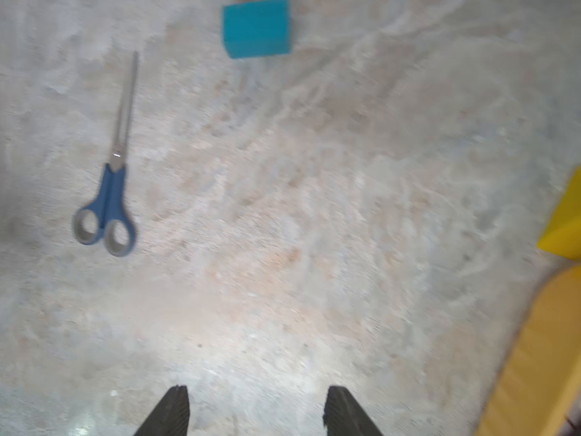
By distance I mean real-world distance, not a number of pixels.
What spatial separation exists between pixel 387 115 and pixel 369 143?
0.023 meters

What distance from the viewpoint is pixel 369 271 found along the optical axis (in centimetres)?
24.3

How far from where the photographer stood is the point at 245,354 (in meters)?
0.258

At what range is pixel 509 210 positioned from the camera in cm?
23.2

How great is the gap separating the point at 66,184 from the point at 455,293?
38.0cm

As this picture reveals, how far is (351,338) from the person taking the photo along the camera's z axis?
0.247 meters

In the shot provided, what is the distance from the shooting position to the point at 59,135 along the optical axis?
0.266m

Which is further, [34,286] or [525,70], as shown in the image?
[34,286]

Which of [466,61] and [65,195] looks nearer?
[466,61]

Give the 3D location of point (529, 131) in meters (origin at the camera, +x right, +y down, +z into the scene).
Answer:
(0.172, -0.058, 0.228)

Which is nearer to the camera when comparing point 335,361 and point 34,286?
point 335,361

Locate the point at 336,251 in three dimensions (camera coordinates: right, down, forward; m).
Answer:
(0.038, 0.028, 0.245)

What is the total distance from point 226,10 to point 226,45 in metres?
0.021

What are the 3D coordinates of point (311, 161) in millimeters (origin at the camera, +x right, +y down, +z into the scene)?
(16, -44, 244)

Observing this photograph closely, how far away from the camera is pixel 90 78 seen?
10.23 inches

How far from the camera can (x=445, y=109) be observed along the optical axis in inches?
9.14

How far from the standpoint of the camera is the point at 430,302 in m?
0.240

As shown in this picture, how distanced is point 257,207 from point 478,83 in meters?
0.189

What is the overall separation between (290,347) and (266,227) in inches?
4.20

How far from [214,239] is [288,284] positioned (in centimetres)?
8.0

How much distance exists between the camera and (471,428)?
0.242 meters
